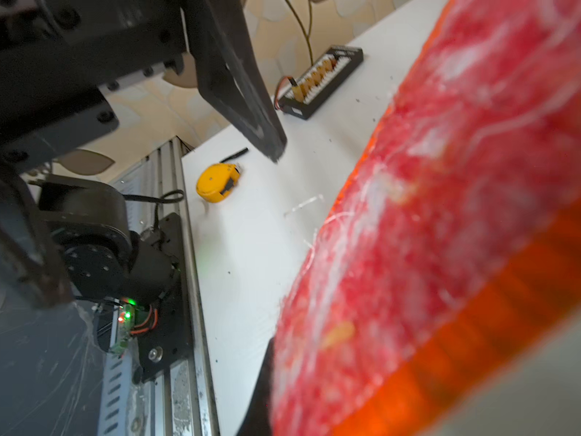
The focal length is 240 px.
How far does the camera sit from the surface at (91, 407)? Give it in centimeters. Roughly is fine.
26 cm

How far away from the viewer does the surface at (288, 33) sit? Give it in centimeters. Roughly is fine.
47 cm

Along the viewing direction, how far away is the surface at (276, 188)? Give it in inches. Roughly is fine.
13 in

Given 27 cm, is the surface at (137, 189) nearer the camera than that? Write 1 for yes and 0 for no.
0

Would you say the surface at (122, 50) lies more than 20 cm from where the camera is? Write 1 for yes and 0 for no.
0

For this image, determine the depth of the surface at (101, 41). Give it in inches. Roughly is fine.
4 in

